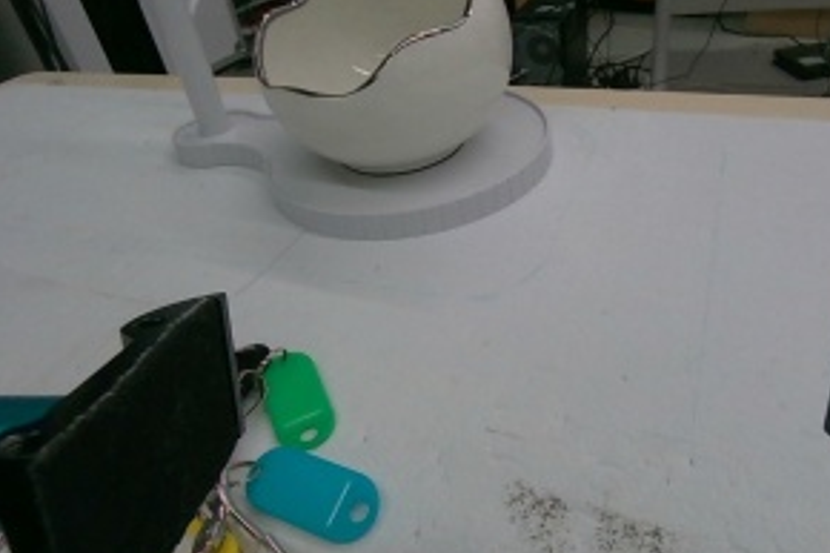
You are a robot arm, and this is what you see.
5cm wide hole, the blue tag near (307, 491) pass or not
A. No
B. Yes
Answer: B
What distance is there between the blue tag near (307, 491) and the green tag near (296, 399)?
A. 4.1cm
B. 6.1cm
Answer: A
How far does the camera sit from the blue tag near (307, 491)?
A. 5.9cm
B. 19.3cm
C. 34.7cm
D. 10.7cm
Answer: B
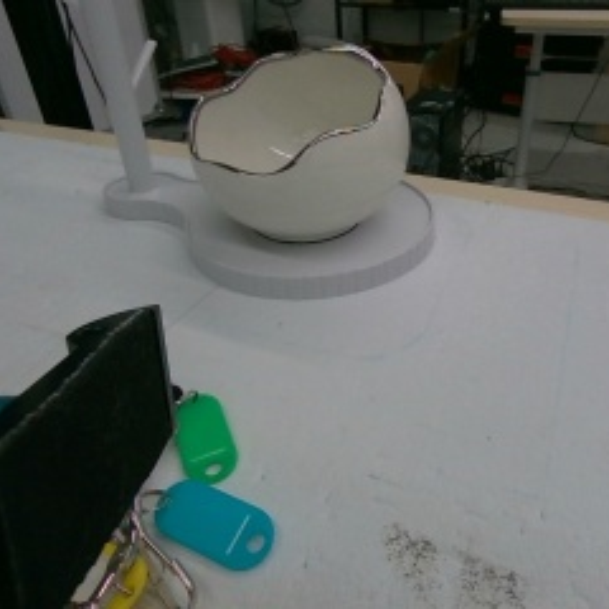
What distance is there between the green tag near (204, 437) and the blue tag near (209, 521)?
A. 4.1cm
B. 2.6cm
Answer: A
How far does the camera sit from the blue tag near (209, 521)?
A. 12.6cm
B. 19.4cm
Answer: B
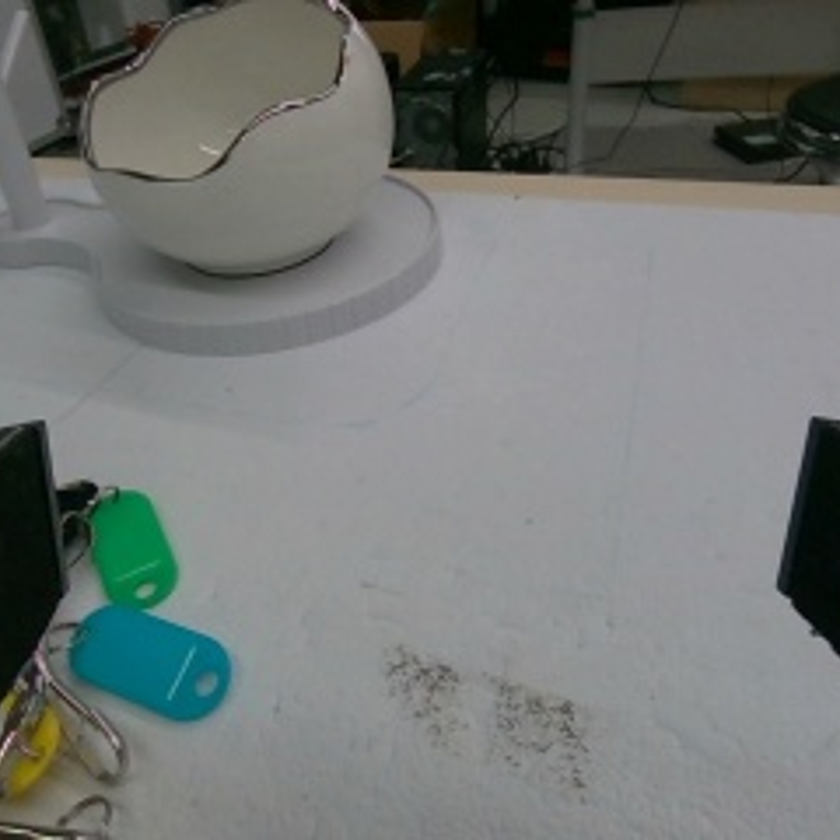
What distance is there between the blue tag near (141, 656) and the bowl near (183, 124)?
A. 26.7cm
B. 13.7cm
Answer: A
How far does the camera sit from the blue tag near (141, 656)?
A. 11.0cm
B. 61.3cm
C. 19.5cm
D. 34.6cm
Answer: C
